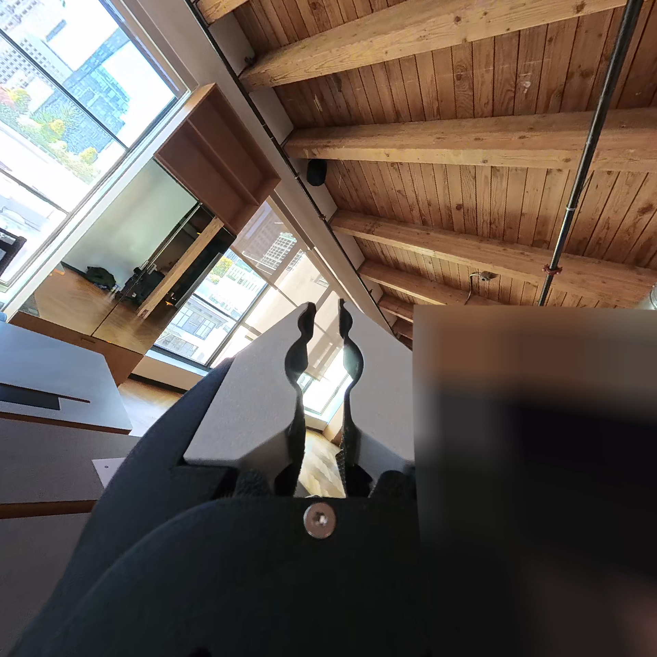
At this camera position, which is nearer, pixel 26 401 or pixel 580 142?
pixel 26 401

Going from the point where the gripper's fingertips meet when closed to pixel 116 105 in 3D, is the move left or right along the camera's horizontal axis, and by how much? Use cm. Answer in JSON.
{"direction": "left", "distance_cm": 184.6}

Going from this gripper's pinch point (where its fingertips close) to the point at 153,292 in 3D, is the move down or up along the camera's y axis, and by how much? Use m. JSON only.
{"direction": "up", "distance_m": 0.322}

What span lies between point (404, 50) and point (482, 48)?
46.9 cm

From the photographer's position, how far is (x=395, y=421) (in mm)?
73

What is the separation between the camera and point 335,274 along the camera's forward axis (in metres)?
4.789

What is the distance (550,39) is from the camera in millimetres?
1445

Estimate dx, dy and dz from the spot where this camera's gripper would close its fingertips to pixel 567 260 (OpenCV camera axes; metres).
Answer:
(2.113, -0.590, 2.287)

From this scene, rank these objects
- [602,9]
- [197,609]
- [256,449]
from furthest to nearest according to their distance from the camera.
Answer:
[602,9], [256,449], [197,609]

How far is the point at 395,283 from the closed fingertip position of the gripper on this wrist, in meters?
4.663

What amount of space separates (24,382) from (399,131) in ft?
9.427

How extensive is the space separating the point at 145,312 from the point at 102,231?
29.09 inches

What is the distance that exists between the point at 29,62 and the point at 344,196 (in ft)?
9.892

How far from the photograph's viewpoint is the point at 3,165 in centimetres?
214.5

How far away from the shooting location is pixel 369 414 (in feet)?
0.244

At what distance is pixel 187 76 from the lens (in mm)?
2413

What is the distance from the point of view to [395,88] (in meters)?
2.150

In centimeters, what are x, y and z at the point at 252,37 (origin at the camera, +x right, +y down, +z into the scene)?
(-70.7, -268.8, 254.9)

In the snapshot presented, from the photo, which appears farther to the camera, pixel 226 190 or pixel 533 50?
pixel 226 190

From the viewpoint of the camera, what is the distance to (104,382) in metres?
1.438

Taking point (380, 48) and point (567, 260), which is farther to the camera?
point (567, 260)

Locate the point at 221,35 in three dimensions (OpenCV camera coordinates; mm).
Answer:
(-952, -2615, 2463)

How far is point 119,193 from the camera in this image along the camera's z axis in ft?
7.096

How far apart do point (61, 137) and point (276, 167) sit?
1.891 metres

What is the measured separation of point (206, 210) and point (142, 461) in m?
3.098

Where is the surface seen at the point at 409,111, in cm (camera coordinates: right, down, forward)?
(65.6, -176.1, 223.6)

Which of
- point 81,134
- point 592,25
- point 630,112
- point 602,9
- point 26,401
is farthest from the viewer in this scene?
point 81,134
